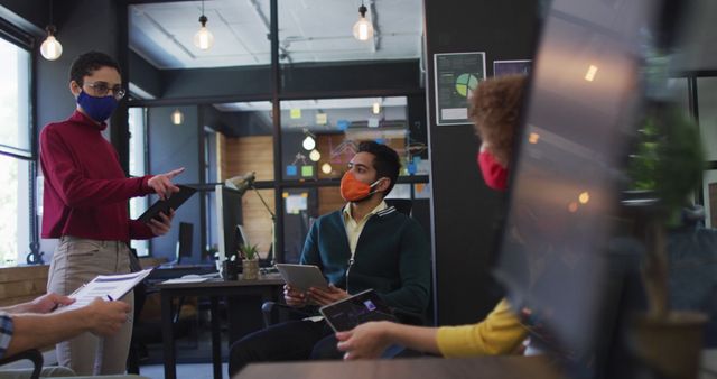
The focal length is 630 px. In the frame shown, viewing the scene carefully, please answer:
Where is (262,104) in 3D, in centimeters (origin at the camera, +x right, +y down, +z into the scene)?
(-74, -65, 486)

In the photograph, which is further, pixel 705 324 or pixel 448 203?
pixel 448 203

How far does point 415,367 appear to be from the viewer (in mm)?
866

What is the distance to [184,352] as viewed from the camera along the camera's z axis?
5.02m

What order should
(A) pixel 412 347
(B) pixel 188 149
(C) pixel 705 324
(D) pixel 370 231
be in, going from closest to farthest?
(C) pixel 705 324
(A) pixel 412 347
(D) pixel 370 231
(B) pixel 188 149

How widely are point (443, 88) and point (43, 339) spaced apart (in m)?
3.10

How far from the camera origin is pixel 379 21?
5.34m

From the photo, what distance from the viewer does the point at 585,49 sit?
63 cm

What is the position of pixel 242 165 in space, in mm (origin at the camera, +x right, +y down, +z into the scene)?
(-988, -205, 5352)

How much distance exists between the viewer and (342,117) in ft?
15.8

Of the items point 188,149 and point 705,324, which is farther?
point 188,149

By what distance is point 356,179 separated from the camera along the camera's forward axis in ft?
9.12

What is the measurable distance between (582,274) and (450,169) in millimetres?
3505

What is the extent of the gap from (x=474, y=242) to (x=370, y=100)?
4.53 ft

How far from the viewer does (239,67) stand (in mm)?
5613

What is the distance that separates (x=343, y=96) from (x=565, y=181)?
409 centimetres

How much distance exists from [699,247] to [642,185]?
0.52 ft

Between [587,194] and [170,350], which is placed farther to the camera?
[170,350]

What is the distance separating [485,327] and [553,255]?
46 centimetres

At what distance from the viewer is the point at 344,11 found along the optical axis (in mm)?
5242

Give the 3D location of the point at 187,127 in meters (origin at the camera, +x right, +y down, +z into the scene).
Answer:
(-1.46, -0.53, 5.38)

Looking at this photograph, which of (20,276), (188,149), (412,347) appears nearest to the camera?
(412,347)

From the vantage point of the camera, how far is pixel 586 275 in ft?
1.89
